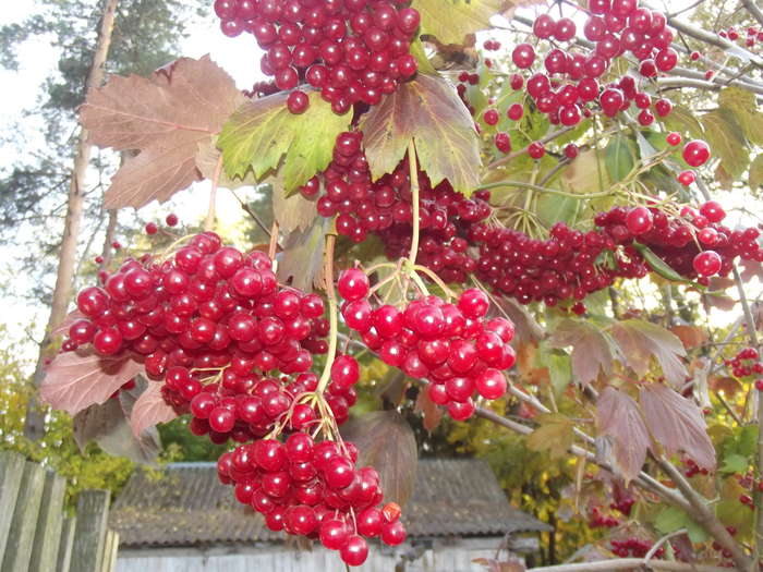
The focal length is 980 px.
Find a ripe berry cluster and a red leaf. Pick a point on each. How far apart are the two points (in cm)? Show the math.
Ripe berry cluster: at (313, 491), depth ~ 34.6 cm
Red leaf: at (159, 125), depth ~ 41.4 cm
Gap across the image ~ 15.7 cm
Depth gap = 41.4 - 34.6 = 6.8 cm
Total distance = sqrt(gap across the image**2 + depth gap**2) = sqrt(15.7**2 + 6.8**2) = 17.1 cm
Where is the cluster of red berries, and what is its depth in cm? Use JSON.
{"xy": [205, 326], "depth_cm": 35.3}
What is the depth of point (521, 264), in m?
0.544
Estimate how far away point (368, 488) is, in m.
0.344
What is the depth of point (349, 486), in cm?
34.2
